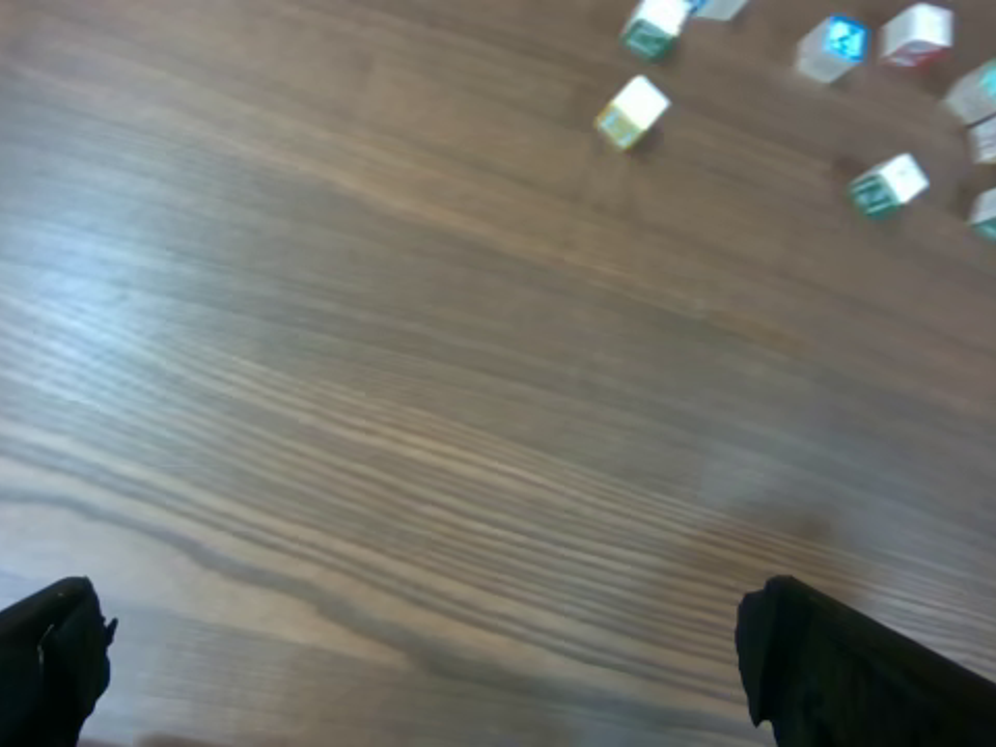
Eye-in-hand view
Q: You're looking through the wrist camera. How would you move to aim straight at the cat cube located at (635, 106)?
A: 14cm right, 4cm up
Q: Forward distance along the gripper's axis, fingertips to the cat cube located at (635, 106)?
A: about 41cm
